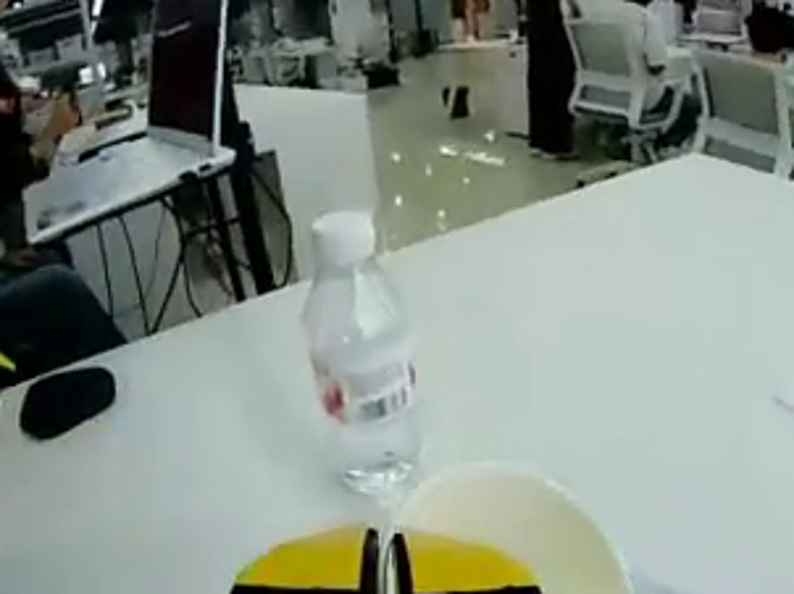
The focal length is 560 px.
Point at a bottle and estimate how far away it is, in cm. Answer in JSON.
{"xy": [353, 314], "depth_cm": 29.3}
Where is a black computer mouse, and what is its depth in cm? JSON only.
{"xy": [61, 400], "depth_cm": 43.0}
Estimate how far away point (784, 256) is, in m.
0.556
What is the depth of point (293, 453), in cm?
38.6
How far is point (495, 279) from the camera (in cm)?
58.7
